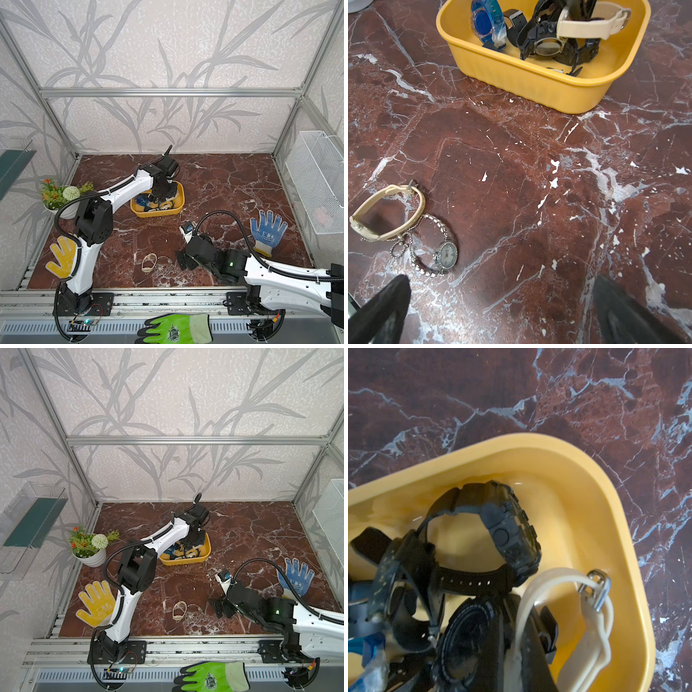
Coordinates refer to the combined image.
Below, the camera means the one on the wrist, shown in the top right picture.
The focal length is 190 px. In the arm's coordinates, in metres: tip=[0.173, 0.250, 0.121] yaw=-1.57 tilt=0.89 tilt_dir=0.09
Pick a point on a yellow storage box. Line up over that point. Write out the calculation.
Yellow storage box: at (529, 80)
Going straight down, the gripper lands at: (513, 275)
Offset right in the image ≈ 0.024 m
Offset up in the image ≈ 0.197 m
Image right, in the arm's axes = (cos(yaw), sin(yaw)) = (cos(-1.57), sin(-1.57)) = (0.001, -1.000)
Image up, in the arm's axes = (-sin(yaw), cos(yaw)) = (1.000, 0.001)
Move = offset right · image right + offset up · image up = 0.024 · (0.001, -1.000) + 0.197 · (1.000, 0.001) = (0.197, -0.024) m
Target = tip + move = (0.173, 0.250) + (0.197, -0.024) = (0.370, 0.226) m
Distance to move = √(0.197² + (-0.024)²) = 0.198 m
Lined up already (within 0.02 m)? 0.198 ≥ 0.02, so no
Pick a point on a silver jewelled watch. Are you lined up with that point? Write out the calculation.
Silver jewelled watch: at (445, 256)
Going straight down, the gripper lands at: (513, 275)
Offset right in the image ≈ -0.068 m
Offset up in the image ≈ 0.016 m
Image right, in the arm's axes = (cos(yaw), sin(yaw)) = (cos(-1.57), sin(-1.57)) = (0.001, -1.000)
Image up, in the arm's axes = (-sin(yaw), cos(yaw)) = (1.000, 0.001)
Move = offset right · image right + offset up · image up = -0.068 · (0.001, -1.000) + 0.016 · (1.000, 0.001) = (0.016, 0.068) m
Target = tip + move = (0.173, 0.250) + (0.016, 0.068) = (0.189, 0.318) m
Distance to move = √(0.016² + 0.068²) = 0.070 m
Lined up (within 0.02 m)? 0.070 ≥ 0.02, so no
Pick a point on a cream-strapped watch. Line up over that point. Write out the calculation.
Cream-strapped watch: at (389, 214)
Going straight down, the gripper lands at: (513, 275)
Offset right in the image ≈ -0.148 m
Offset up in the image ≈ 0.060 m
Image right, in the arm's axes = (cos(yaw), sin(yaw)) = (cos(-1.57), sin(-1.57)) = (0.001, -1.000)
Image up, in the arm's axes = (-sin(yaw), cos(yaw)) = (1.000, 0.001)
Move = offset right · image right + offset up · image up = -0.148 · (0.001, -1.000) + 0.060 · (1.000, 0.001) = (0.060, 0.148) m
Target = tip + move = (0.173, 0.250) + (0.060, 0.148) = (0.233, 0.398) m
Distance to move = √(0.060² + 0.148²) = 0.160 m
Lined up already (within 0.02 m)? 0.160 ≥ 0.02, so no
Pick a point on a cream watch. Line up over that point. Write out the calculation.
Cream watch: at (583, 29)
Going straight down, the gripper lands at: (513, 275)
Offset right in the image ≈ 0.084 m
Offset up in the image ≈ 0.227 m
Image right, in the arm's axes = (cos(yaw), sin(yaw)) = (cos(-1.57), sin(-1.57)) = (0.001, -1.000)
Image up, in the arm's axes = (-sin(yaw), cos(yaw)) = (1.000, 0.001)
Move = offset right · image right + offset up · image up = 0.084 · (0.001, -1.000) + 0.227 · (1.000, 0.001) = (0.227, -0.084) m
Target = tip + move = (0.173, 0.250) + (0.227, -0.084) = (0.400, 0.166) m
Distance to move = √(0.227² + (-0.084)²) = 0.242 m
Lined up already (within 0.02 m)? 0.242 ≥ 0.02, so no
